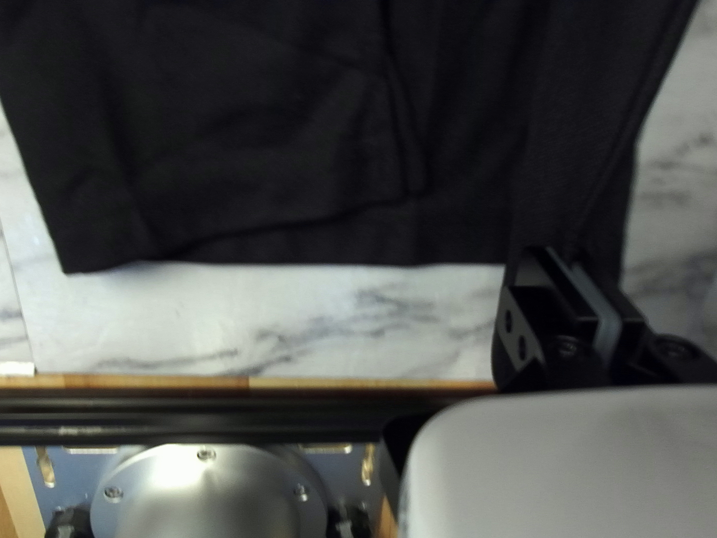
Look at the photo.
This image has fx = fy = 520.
Input: Order the spot at pixel (x=466, y=290) and the spot at pixel (x=566, y=317) by distance to the camera: which is closest?
Output: the spot at pixel (x=566, y=317)
Input: distance camera the spot at pixel (x=490, y=498)
Answer in cm.
Output: 6.7 cm
Input: At what distance from the camera does the spot at pixel (x=678, y=515) appear? Answer in cm.
Output: 6.3 cm
Input: Hey, which is nearer the camera, the spot at pixel (x=378, y=374) or the spot at pixel (x=388, y=164)?
Output: the spot at pixel (x=388, y=164)
Input: How far into the scene is the spot at pixel (x=274, y=195), counting from the camera? Answer in cm.
Output: 19.8 cm
